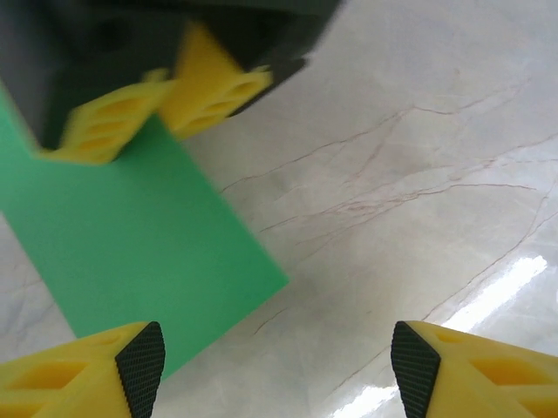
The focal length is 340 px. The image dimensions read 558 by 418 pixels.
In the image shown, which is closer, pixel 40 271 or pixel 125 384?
pixel 125 384

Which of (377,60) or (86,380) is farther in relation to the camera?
(377,60)

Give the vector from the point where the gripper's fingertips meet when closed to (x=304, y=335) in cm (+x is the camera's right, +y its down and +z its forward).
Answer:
(1.2, 1.7, 4.9)

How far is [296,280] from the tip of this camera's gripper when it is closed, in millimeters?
52

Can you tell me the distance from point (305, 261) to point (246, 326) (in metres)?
0.037

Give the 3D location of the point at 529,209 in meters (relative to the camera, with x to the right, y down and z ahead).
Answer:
(0.102, 0.000, 0.135)

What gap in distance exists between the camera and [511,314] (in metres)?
0.132

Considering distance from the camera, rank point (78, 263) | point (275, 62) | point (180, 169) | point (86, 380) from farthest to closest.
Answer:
point (78, 263) → point (180, 169) → point (275, 62) → point (86, 380)

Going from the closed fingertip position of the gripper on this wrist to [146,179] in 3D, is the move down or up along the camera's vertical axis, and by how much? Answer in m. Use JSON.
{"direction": "up", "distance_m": 0.046}

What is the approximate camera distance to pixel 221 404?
0.143 m

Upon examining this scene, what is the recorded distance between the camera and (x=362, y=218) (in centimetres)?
14.3

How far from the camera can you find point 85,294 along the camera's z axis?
0.137 meters

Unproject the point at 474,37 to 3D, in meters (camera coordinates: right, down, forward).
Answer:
(0.085, -0.074, 0.144)

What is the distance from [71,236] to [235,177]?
0.234 feet

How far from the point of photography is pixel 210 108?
110 millimetres

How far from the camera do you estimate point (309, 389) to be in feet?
0.457

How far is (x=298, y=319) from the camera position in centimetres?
14.3

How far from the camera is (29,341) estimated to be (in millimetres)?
156

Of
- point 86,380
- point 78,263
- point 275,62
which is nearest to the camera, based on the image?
point 86,380

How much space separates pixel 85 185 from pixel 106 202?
1.3 centimetres

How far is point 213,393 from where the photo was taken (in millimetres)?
144

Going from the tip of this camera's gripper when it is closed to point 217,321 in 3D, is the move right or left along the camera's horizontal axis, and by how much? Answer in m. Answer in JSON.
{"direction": "left", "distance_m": 0.020}

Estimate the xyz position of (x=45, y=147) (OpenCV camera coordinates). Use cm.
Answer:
(-5.5, -1.5, 8.1)

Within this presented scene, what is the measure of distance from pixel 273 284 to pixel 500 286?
0.308 feet

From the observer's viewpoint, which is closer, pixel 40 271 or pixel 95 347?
pixel 95 347

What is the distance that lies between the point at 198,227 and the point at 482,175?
0.115 meters

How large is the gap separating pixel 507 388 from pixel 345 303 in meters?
0.084
